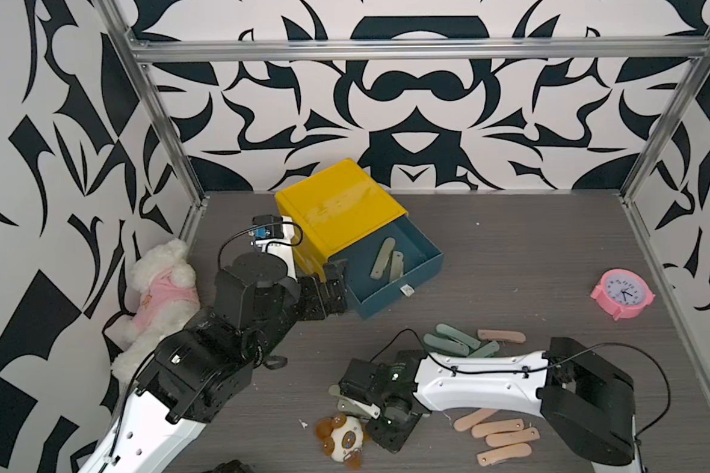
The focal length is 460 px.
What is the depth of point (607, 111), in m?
1.085
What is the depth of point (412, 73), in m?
1.014
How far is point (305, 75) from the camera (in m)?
1.011
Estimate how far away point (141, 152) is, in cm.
103.1
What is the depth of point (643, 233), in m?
1.208
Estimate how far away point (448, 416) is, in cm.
86.0
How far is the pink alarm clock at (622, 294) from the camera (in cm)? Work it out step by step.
Edge pixels: (604, 312), (641, 276)
True size ≈ 12.0 cm
Apparent size = √((641 - 604)² + (312 - 276)²) = 52 px
Depth = focal length · true size / apparent size = 460 · 12.0 / 52 = 106.2 cm
